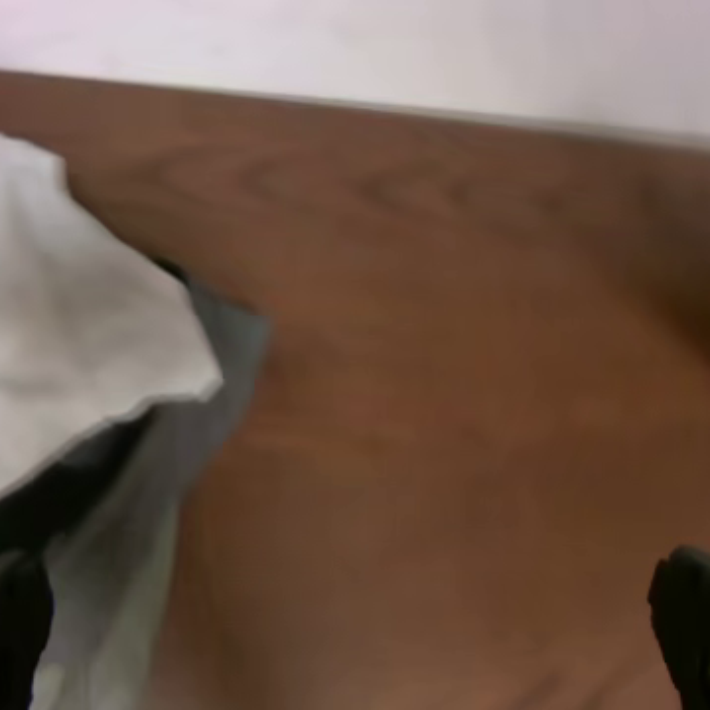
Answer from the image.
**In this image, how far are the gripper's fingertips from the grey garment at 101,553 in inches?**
Approx. 11.6 inches

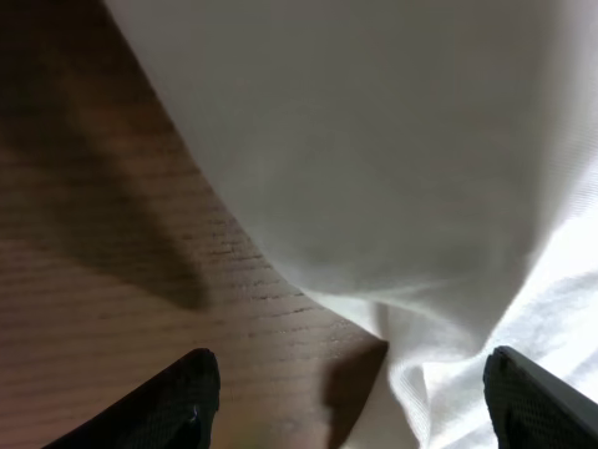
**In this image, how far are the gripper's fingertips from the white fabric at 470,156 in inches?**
Approx. 2.2 inches

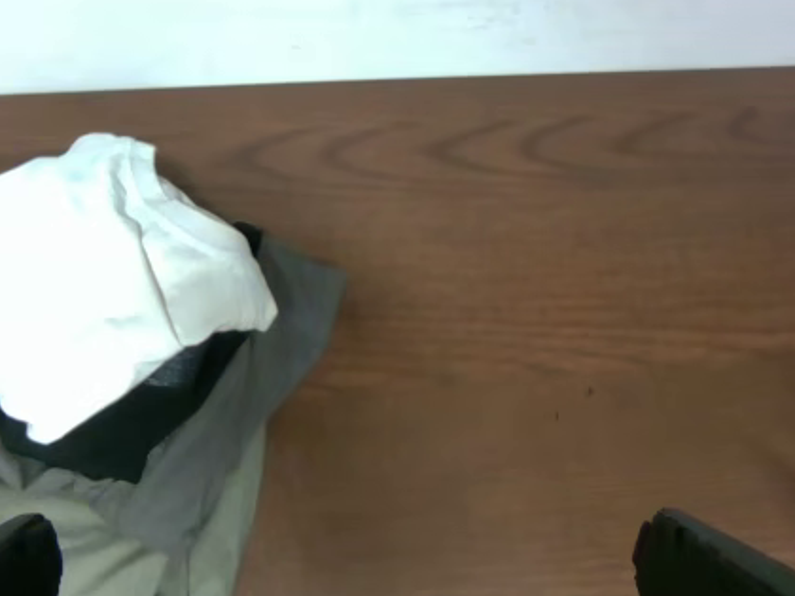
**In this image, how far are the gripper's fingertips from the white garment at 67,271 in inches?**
Approx. 13.3 inches

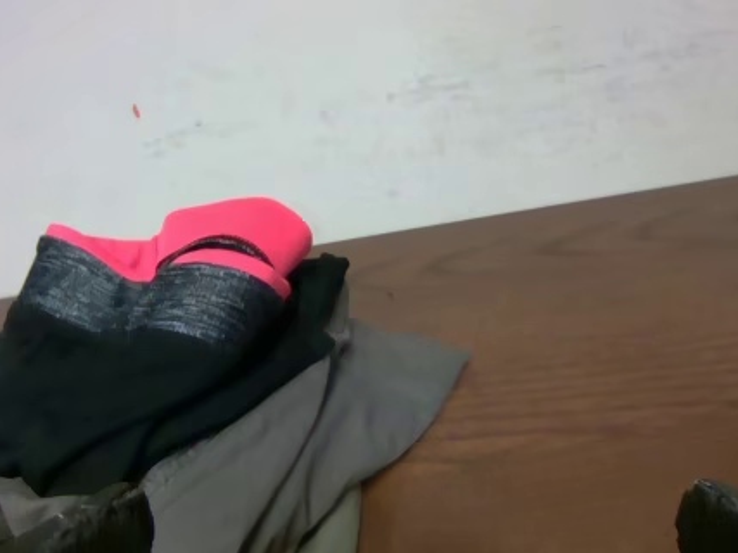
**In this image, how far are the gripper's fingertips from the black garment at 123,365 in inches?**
Approx. 7.1 inches

